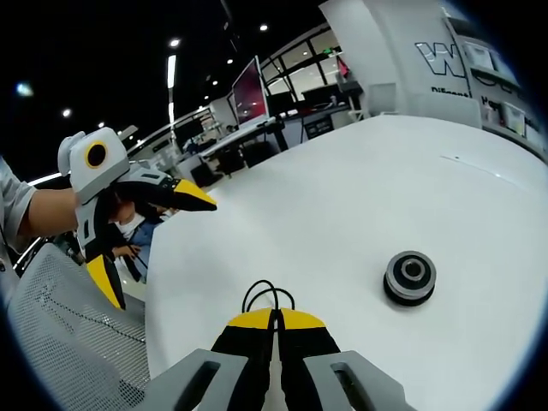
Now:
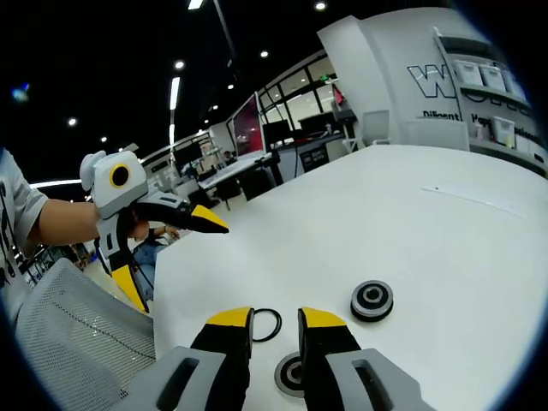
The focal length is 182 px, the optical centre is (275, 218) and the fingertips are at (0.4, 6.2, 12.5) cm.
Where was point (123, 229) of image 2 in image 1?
[106, 212]
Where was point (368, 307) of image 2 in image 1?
[408, 287]
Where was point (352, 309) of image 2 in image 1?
[386, 289]
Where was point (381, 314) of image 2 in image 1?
[422, 296]
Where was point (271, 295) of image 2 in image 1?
[281, 272]
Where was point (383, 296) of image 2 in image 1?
[425, 273]
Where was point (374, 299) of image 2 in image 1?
[415, 275]
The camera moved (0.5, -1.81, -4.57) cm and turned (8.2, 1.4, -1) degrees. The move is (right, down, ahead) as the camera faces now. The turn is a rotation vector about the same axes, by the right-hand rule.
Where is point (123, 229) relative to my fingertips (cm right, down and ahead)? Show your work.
In image 1: (106, 212)
Lens distortion: too large to triangulate
Depth ~ 15.9 cm
Right of the camera ~ -18.0 cm
Down from the camera ~ 1.2 cm
Offset = (right, down, depth) - fingertips = (-18.0, 1.2, 15.9) - (0.4, 6.2, 12.5) = (-18.4, -5.0, 3.4) cm
Is that point where the fingertips would close? no
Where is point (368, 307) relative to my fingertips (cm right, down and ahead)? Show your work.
In image 1: (408, 287)
Lens distortion: too large to triangulate
Depth ~ 13.3 cm
Right of the camera ~ 8.3 cm
Down from the camera ~ 8.0 cm
Offset = (right, down, depth) - fingertips = (8.3, 8.0, 13.3) - (0.4, 6.2, 12.5) = (7.9, 1.8, 0.8) cm
Is that point where the fingertips would close? no
